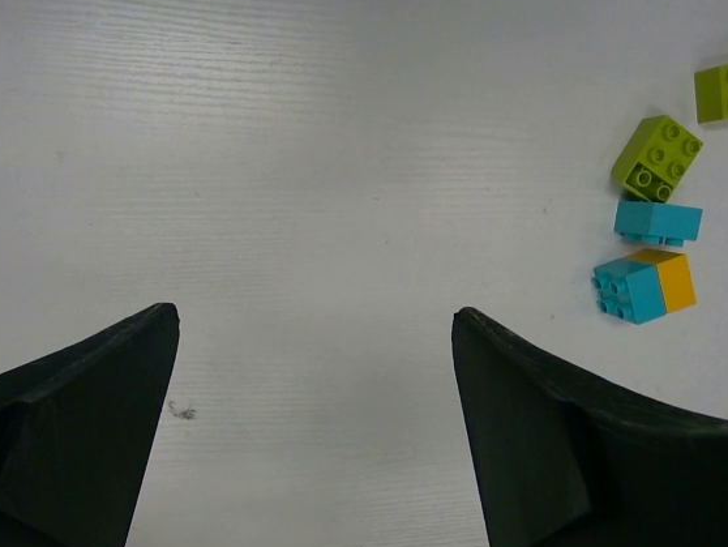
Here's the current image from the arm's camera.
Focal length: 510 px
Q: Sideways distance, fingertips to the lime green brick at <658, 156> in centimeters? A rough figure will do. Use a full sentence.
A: To be in line with the lime green brick at <658, 156>, the fingertips should slide 20cm right.
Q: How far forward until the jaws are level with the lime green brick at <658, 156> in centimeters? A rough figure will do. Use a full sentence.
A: The fingertips would draw level with the lime green brick at <658, 156> after a forward move of 15cm.
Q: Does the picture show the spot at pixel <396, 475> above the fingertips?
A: No.
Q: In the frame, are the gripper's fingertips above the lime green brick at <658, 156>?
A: No.
